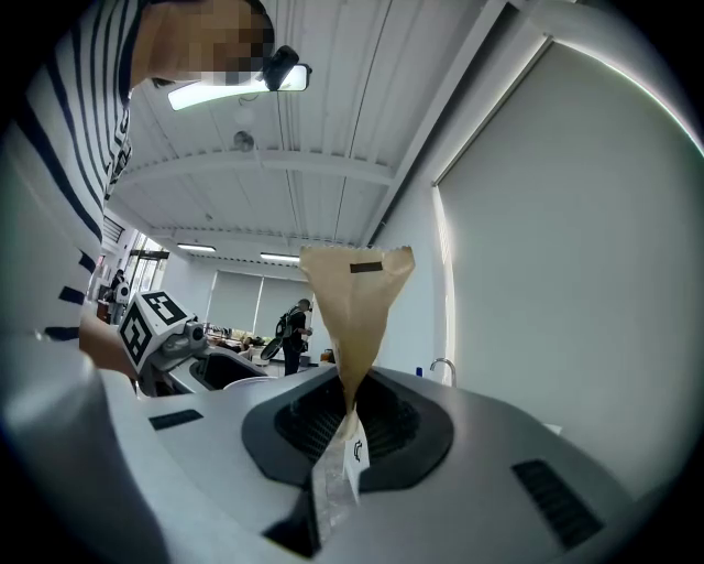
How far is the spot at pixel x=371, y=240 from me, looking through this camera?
3.07m.
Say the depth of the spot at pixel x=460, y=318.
0.98m.
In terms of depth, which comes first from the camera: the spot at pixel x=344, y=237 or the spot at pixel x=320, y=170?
The spot at pixel x=320, y=170.
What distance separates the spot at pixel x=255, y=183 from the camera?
1.85m.
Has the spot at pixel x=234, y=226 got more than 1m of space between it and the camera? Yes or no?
Yes.
